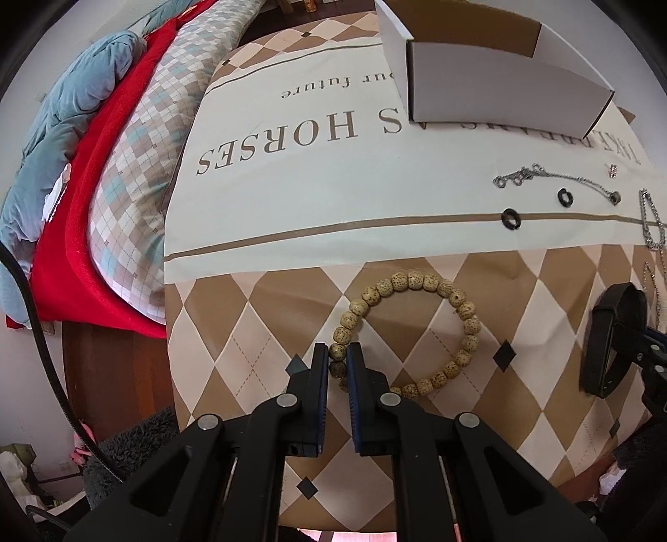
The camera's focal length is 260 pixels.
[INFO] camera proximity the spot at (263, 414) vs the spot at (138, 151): spot at (263, 414)
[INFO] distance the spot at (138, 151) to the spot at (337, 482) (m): 0.40
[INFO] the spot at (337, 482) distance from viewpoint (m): 0.12
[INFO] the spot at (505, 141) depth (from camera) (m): 0.14
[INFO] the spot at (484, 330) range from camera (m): 0.12
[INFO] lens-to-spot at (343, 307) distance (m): 0.14
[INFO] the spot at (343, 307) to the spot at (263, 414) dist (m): 0.08
